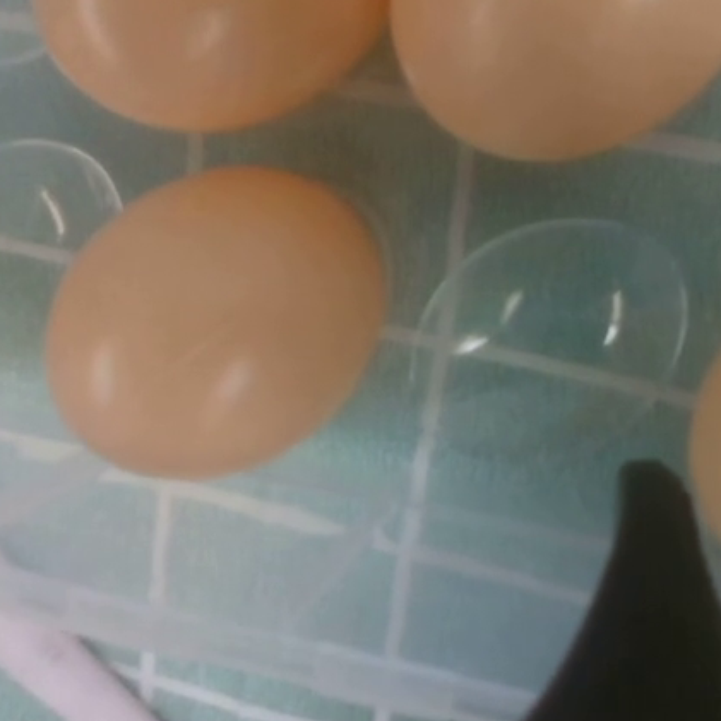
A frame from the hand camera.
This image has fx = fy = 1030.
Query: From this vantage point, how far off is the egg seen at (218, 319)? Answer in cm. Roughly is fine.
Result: I'd say 14 centimetres.
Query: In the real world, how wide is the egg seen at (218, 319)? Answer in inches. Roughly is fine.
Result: Around 2 inches, I'd say.
